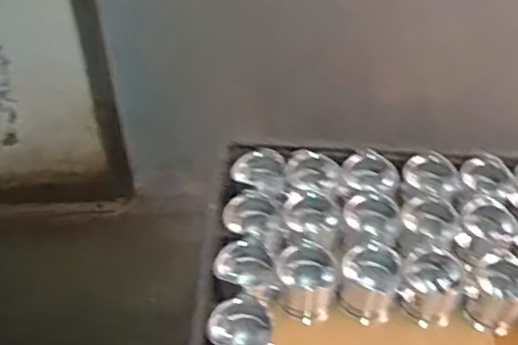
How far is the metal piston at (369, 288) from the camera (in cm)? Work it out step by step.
Opposite edges: (369, 241), (369, 324)
True size ≈ 12.5 cm
Size in the image = 324 − 241 = 83 px
Focal length ≈ 640 px
Depth = focal length × true size / size in the image = 640 × 12.5 / 83 = 96.4 cm
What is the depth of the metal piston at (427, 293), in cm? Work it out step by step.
Opposite edges: (432, 249), (432, 327)
True size ≈ 11.8 cm
Size in the image = 327 − 249 = 78 px
Depth = focal length × true size / size in the image = 640 × 11.8 / 78 = 96.8 cm
